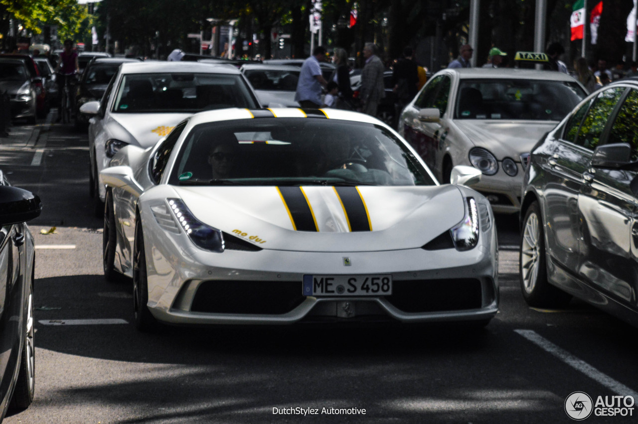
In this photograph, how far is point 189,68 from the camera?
1209 centimetres

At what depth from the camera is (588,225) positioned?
582 cm

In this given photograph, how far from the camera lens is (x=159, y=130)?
34.9 feet

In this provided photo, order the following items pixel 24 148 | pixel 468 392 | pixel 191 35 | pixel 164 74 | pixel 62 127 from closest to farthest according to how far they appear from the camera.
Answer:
pixel 468 392 < pixel 164 74 < pixel 24 148 < pixel 62 127 < pixel 191 35

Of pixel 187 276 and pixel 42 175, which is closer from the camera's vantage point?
pixel 187 276

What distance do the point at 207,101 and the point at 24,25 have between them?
34555 millimetres

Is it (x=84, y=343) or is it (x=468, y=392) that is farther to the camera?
(x=84, y=343)

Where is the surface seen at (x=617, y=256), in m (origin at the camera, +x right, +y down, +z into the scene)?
(1.55, 0.23, 5.39)

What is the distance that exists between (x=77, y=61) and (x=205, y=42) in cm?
5089

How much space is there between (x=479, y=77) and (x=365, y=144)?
5.79 meters

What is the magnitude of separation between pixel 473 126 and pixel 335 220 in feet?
19.7

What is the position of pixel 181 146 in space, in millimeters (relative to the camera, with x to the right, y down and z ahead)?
(-841, -402, 6348)

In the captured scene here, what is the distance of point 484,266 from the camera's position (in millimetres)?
5457

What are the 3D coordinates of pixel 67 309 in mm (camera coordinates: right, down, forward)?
(-1595, 620, 6598)

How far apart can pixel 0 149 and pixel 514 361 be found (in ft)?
48.3

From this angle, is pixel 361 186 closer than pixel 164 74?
Yes

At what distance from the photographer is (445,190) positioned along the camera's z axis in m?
6.02

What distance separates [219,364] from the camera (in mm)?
5227

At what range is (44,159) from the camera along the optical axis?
17031mm

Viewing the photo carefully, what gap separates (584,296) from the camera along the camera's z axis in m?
5.95

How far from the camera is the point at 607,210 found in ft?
18.2

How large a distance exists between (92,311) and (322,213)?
1893 millimetres

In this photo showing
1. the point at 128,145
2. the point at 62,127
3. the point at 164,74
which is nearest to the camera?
the point at 128,145
